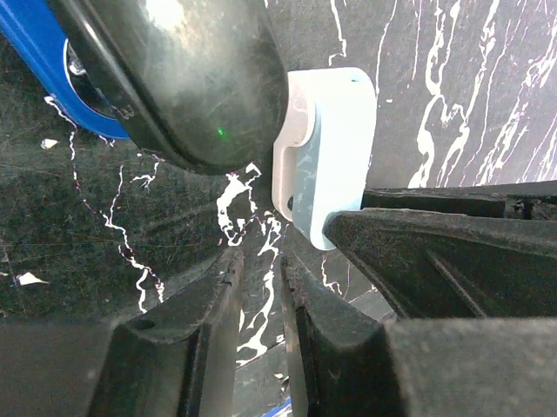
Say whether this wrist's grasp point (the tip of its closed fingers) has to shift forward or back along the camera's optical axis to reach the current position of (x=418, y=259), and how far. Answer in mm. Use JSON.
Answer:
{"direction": "back", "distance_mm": 28}

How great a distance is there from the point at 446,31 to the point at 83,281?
0.20 metres

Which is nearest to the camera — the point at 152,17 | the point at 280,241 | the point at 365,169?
the point at 152,17

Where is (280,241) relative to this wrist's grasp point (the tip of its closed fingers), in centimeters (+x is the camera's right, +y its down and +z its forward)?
(0.9, -0.3, 3.1)

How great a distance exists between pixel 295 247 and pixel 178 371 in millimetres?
142

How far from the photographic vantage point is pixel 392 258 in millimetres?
127

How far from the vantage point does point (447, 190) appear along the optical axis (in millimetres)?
140

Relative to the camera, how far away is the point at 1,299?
0.353ft

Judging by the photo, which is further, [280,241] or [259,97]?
[280,241]

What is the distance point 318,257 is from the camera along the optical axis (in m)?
0.21

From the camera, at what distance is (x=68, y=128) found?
0.329 feet

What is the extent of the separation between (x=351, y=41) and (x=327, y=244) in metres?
0.08

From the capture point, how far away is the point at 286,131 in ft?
0.45

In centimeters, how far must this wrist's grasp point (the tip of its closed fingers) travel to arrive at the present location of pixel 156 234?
4.1

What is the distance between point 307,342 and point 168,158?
4.1cm

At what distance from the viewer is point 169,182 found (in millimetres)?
128

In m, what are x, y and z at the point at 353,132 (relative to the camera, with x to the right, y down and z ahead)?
(0.026, -0.026, 0.129)

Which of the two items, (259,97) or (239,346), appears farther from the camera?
(239,346)

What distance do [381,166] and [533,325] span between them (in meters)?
0.18

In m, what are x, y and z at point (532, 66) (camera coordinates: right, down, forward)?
(0.187, -0.105, 0.282)

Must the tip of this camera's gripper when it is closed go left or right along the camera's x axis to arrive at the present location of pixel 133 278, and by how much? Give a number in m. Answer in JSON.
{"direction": "left", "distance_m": 0.045}

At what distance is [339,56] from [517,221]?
9.2 centimetres

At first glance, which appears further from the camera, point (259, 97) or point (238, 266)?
point (238, 266)

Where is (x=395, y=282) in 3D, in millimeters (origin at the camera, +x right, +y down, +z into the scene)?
(40, 26, 130)

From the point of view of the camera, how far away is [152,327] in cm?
7.0

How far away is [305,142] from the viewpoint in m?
0.13

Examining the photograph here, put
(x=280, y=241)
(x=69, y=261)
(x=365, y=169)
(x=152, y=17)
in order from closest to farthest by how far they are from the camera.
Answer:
1. (x=152, y=17)
2. (x=69, y=261)
3. (x=365, y=169)
4. (x=280, y=241)
